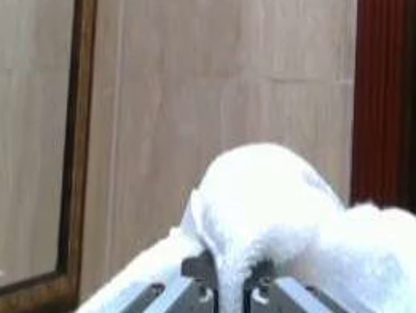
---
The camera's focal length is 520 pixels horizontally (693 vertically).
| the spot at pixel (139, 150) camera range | 0.828 m. |
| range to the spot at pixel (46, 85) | 0.922 m. |
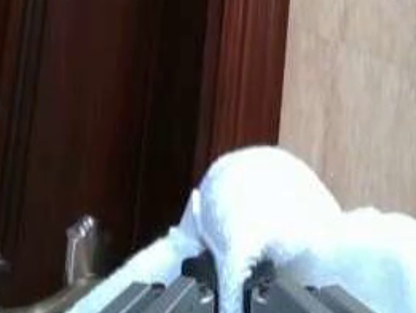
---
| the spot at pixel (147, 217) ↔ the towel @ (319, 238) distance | 0.320 m. |
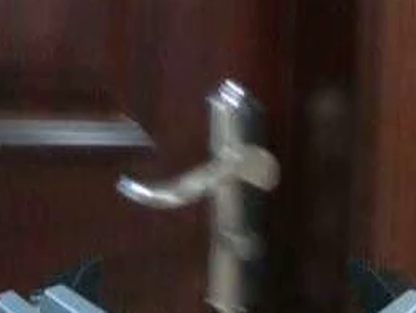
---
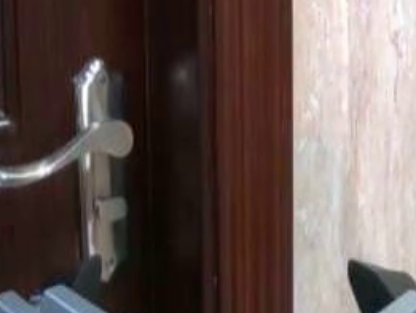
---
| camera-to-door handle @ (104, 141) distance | 0.422 m. |
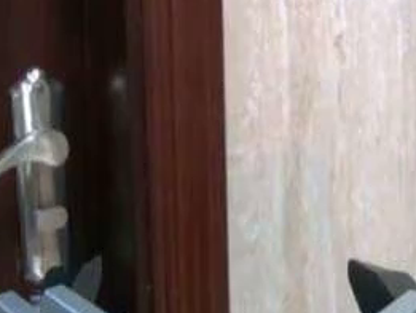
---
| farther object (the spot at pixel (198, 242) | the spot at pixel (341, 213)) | The spot at pixel (341, 213). |
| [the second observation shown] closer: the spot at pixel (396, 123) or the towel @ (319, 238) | The towel @ (319, 238). |
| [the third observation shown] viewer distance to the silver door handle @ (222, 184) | 0.422 m. |
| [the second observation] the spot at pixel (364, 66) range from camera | 0.566 m. |
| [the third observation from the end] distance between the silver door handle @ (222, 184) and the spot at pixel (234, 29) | 0.097 m. |
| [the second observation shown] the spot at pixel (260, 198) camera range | 0.205 m. |
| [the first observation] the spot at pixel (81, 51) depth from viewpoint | 0.721 m. |
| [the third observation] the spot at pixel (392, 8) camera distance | 0.358 m. |
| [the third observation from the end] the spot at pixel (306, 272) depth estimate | 0.426 m. |
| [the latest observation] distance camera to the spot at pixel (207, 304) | 0.427 m. |
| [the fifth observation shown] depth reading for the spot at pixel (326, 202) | 0.503 m. |
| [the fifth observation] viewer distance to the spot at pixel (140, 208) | 0.414 m. |
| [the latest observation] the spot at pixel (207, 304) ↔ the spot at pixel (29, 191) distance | 0.168 m. |
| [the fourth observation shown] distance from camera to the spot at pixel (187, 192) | 0.436 m. |
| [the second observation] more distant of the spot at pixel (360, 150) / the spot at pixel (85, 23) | The spot at pixel (360, 150). |
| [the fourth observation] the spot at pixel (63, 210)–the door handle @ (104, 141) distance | 0.066 m. |
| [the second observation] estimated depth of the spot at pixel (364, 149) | 0.567 m. |
